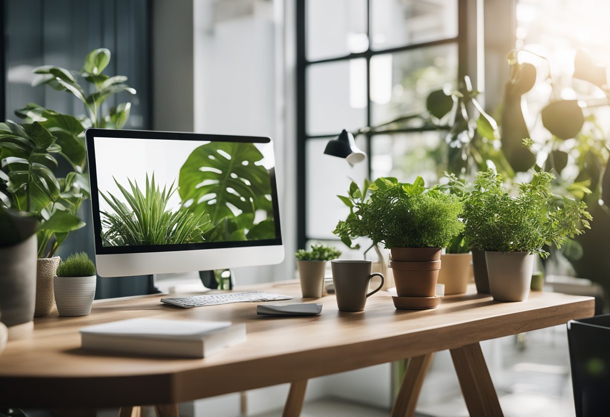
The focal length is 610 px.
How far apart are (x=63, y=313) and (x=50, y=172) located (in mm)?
393

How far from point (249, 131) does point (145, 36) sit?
74 cm

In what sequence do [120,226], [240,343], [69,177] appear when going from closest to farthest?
1. [240,343]
2. [120,226]
3. [69,177]

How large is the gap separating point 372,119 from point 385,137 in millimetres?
137

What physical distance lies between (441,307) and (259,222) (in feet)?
2.06

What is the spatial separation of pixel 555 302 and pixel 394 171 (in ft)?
4.89

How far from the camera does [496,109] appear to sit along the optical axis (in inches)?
101

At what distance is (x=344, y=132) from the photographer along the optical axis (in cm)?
191

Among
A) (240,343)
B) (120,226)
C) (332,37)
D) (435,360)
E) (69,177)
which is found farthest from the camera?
(332,37)

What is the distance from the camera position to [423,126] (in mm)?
2910

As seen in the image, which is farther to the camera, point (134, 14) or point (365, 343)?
point (134, 14)

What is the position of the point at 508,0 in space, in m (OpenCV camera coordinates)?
(0.87, -0.89, 2.58)

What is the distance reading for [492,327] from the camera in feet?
4.59

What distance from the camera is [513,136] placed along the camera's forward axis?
84.3 inches

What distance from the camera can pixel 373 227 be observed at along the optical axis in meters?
1.53

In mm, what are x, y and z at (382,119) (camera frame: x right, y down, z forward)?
(396, -455, 3092)

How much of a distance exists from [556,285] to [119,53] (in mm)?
2320

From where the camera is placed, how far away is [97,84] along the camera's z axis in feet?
7.78

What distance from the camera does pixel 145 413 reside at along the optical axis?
246 cm

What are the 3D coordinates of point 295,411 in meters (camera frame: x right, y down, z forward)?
(-0.03, 0.64, 1.91)

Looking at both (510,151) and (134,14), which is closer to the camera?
(510,151)

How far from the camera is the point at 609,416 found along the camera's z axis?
1.43m

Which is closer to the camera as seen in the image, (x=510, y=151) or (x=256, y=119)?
(x=510, y=151)
